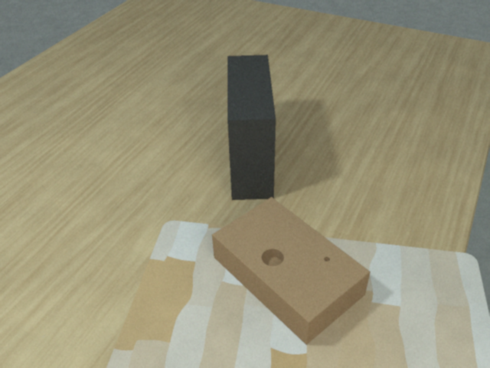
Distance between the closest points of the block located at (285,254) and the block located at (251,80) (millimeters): 34
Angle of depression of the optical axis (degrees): 42
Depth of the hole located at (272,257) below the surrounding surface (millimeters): 12
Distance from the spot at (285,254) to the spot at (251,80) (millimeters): 205
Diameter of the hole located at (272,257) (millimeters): 21
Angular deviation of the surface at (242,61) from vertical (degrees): 90
